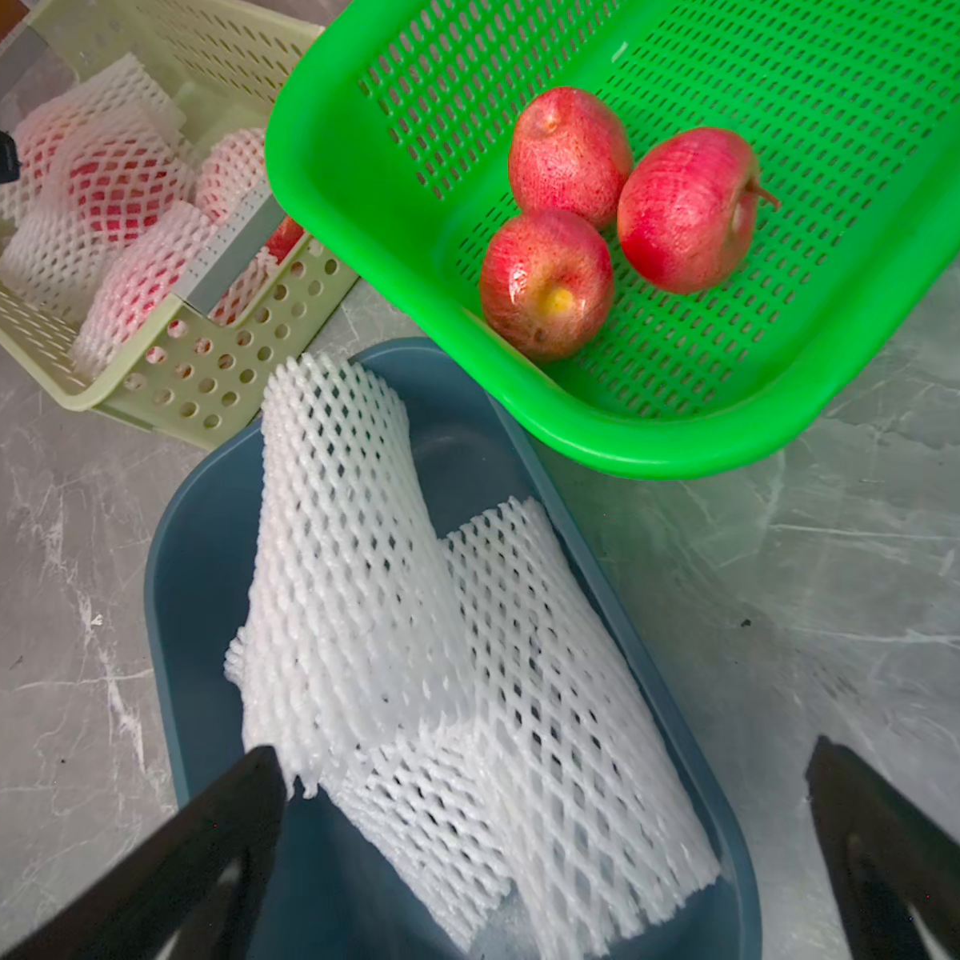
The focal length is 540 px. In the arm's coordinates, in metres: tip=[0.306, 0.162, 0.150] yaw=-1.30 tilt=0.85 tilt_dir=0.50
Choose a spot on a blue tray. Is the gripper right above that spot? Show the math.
Blue tray: at (343, 908)
Where the gripper would land: (617, 734)
Gap right in the image ≈ -0.116 m
Gap up in the image ≈ -0.064 m
Image right, in the arm's axes = (cos(yaw), sin(yaw)) = (cos(-1.30), sin(-1.30)) = (0.267, -0.964)
Image up, in the arm's axes = (-sin(yaw), cos(yaw)) = (0.964, 0.267)
Move = gap right × image right + gap up × image up = -0.116 × (0.267, -0.964) + (-0.064) × (0.964, 0.267) = (-0.093, 0.095) m
Target = tip + move = (0.306, 0.162) + (-0.093, 0.095) = (0.213, 0.257) m
Length of the move = √((-0.093)² + 0.095²) = 0.133 m
Lined up (within 0.02 m)? 0.133 ≥ 0.02, so no
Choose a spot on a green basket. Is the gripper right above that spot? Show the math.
Green basket: at (893, 105)
Where the gripper would land: (617, 734)
Gap right in the image ≈ 0.145 m
Gap up in the image ≈ 0.271 m
Image right, in the arm's axes = (cos(yaw), sin(yaw)) = (cos(-1.30), sin(-1.30)) = (0.267, -0.964)
Image up, in the arm's axes = (-sin(yaw), cos(yaw)) = (0.964, 0.267)
Move = gap right × image right + gap up × image up = 0.145 × (0.267, -0.964) + 0.271 × (0.964, 0.267) = (0.300, -0.067) m
Target = tip + move = (0.306, 0.162) + (0.300, -0.067) = (0.606, 0.095) m
Length of the move = √(0.300² + (-0.067)²) = 0.307 m
Lined up (within 0.02 m)? 0.307 ≥ 0.02, so no
